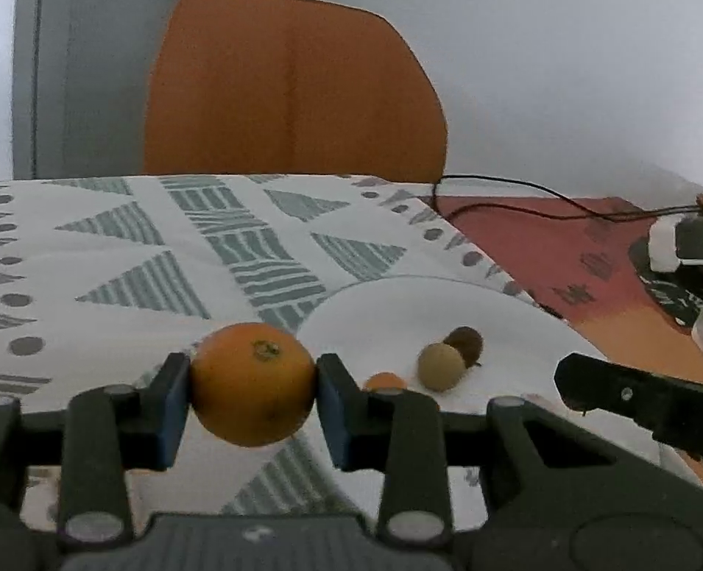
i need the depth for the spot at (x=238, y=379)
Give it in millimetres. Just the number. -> 130
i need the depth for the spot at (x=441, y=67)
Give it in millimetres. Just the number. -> 1152
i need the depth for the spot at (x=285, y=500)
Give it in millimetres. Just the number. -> 224
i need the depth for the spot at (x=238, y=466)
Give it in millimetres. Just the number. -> 232
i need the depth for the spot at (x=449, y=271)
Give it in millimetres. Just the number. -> 428
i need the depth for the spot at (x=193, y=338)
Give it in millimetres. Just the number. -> 291
